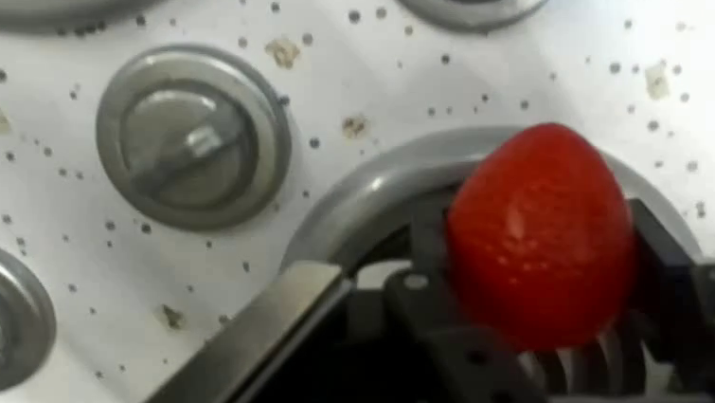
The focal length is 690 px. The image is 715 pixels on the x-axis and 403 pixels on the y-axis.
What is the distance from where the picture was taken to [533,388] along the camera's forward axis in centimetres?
9.0

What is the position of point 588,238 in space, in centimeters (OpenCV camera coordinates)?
(5.0, 0.8, 14.6)

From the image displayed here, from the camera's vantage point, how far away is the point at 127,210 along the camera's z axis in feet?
0.71

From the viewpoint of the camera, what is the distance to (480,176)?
0.16m

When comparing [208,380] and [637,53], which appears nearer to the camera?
[208,380]

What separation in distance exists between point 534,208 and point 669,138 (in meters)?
0.07

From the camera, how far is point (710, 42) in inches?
7.11

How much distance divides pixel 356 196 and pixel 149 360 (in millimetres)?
93

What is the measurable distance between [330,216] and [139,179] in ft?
0.18

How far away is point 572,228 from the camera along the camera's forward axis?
0.15m

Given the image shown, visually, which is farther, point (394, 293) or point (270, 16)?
point (270, 16)

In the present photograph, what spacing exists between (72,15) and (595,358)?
0.17 m

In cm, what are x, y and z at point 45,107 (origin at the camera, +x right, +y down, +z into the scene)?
(-8.9, -2.7, 20.8)

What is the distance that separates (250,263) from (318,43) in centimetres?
7.2

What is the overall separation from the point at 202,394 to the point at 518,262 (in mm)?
75

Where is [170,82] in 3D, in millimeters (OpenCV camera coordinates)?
(-51, -33, 196)

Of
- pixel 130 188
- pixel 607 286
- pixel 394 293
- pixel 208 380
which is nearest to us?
pixel 208 380

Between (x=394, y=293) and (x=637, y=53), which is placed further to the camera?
(x=637, y=53)

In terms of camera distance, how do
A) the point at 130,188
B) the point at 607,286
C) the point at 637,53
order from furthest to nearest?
1. the point at 130,188
2. the point at 637,53
3. the point at 607,286

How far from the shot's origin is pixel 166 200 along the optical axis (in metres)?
0.21

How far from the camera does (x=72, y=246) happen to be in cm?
22.4

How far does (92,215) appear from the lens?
0.719ft

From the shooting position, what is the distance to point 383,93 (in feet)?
0.64
